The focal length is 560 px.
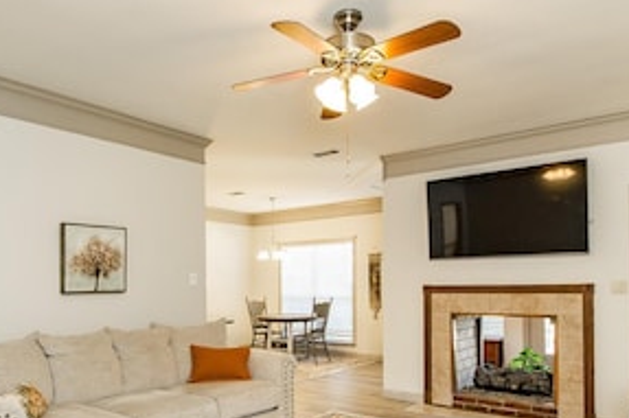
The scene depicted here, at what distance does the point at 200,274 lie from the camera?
500cm

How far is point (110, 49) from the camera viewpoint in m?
3.25

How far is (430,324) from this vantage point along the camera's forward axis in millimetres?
5420

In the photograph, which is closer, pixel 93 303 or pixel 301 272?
pixel 93 303

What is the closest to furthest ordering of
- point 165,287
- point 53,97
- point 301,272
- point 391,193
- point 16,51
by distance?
1. point 16,51
2. point 53,97
3. point 165,287
4. point 391,193
5. point 301,272

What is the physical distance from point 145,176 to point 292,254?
17.8ft

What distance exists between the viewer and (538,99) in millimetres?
4312

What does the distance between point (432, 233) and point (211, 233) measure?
4820 millimetres

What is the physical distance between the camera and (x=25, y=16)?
2866mm

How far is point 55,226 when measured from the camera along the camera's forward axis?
153 inches

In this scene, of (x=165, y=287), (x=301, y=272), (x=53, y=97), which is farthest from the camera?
(x=301, y=272)

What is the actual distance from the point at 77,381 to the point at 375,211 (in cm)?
607

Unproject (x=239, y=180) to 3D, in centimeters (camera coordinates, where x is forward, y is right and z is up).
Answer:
(713, -96, 31)

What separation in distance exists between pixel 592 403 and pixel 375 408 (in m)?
1.83

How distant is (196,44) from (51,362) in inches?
81.8

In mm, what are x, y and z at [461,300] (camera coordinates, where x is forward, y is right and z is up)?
(5292, 1364, -898)

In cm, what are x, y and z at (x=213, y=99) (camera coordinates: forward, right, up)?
(410, -73, 74)

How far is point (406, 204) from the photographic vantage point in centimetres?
576

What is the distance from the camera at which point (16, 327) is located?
357cm

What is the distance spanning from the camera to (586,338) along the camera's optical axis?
4.63 m

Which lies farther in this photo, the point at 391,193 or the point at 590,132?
the point at 391,193

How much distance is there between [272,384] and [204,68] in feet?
7.05

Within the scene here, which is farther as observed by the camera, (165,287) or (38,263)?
(165,287)
